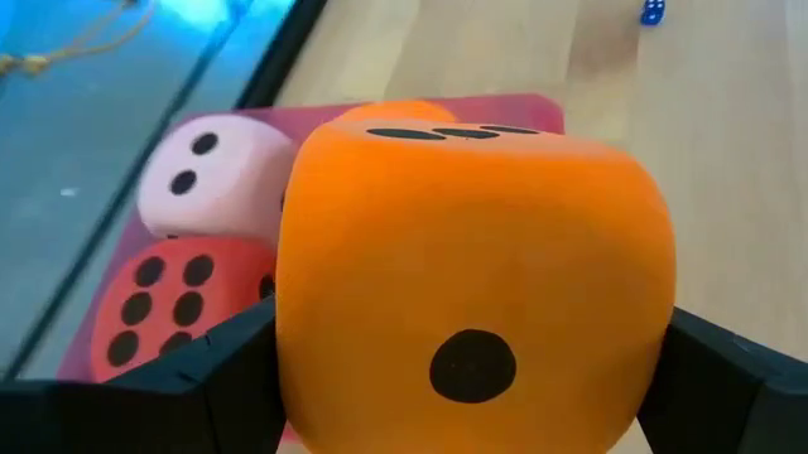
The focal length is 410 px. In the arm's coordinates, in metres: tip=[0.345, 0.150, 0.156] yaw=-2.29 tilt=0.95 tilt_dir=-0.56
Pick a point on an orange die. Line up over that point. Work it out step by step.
Orange die: at (474, 278)
Where the gripper would land: (445, 302)
Gap right in the image ~ 0.010 m
Gap up in the image ~ -0.013 m (measured parallel to the ground, though from here the point appears above the landing spot)
Image right, in the arm's axes = (cos(yaw), sin(yaw)) = (cos(-2.29), sin(-2.29)) = (-0.659, -0.752)
Image up, in the arm's axes = (-sin(yaw), cos(yaw)) = (0.752, -0.659)
Move = gap right * image right + gap up * image up = 0.010 * (-0.659, -0.752) + (-0.013) * (0.752, -0.659) = (-0.016, 0.001) m
Goal = tip + move = (0.345, 0.150) + (-0.016, 0.001) = (0.329, 0.151) m
Length of the move = sqrt((-0.016)**2 + 0.001**2) = 0.016 m
Lined up to begin with (within 0.02 m)? 0.016 < 0.02, so yes
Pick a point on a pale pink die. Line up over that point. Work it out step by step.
Pale pink die: at (208, 170)
Where the gripper would land: (445, 302)
Gap right in the image ~ -0.132 m
Gap up in the image ~ 0.109 m
Image right, in the arm's axes = (cos(yaw), sin(yaw)) = (cos(-2.29), sin(-2.29)) = (-0.659, -0.752)
Image up, in the arm's axes = (-sin(yaw), cos(yaw)) = (0.752, -0.659)
Move = gap right * image right + gap up * image up = -0.132 * (-0.659, -0.752) + 0.109 * (0.752, -0.659) = (0.169, 0.027) m
Goal = tip + move = (0.345, 0.150) + (0.169, 0.027) = (0.514, 0.177) m
Length of the move = sqrt(0.169**2 + 0.027**2) = 0.171 m
Lined up to begin with (within 0.02 m)? 0.171 >= 0.02, so no
